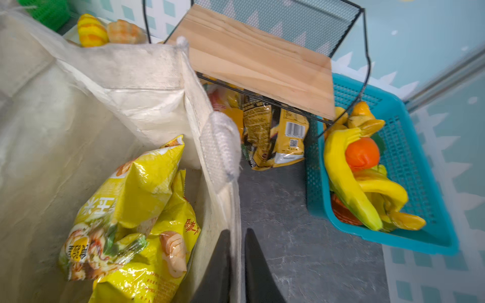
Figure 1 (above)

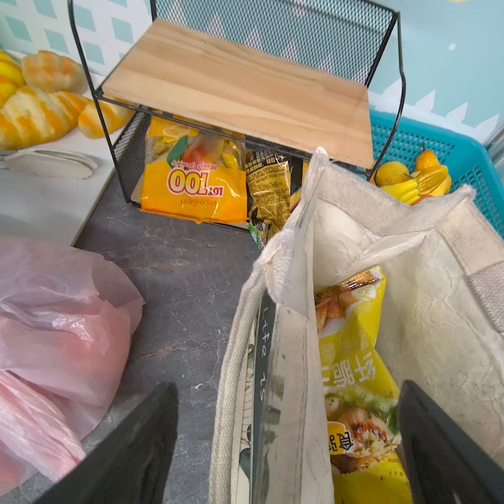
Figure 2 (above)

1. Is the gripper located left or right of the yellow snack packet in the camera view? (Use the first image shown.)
right
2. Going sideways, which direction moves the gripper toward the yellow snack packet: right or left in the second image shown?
right
